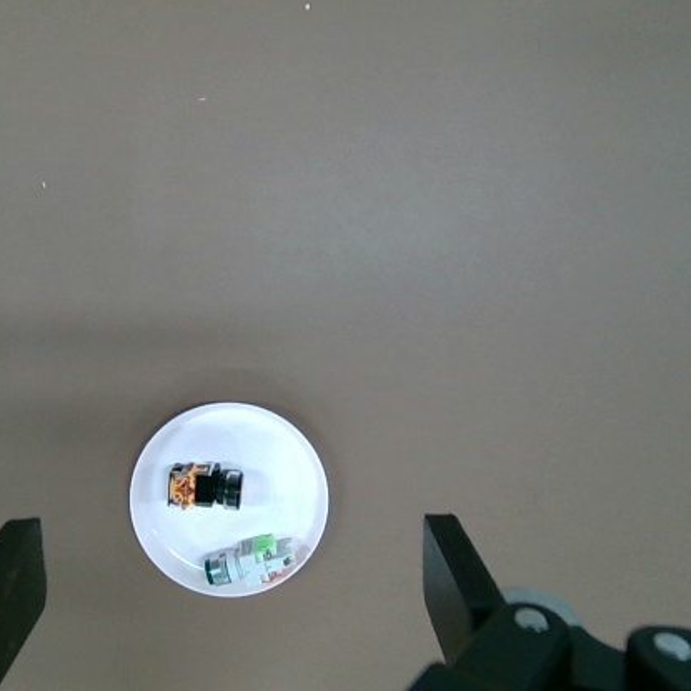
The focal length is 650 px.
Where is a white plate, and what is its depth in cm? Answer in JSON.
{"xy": [243, 437], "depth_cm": 60.2}
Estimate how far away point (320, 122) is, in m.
0.596
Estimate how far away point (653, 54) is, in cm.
59.5
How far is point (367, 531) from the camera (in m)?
0.615
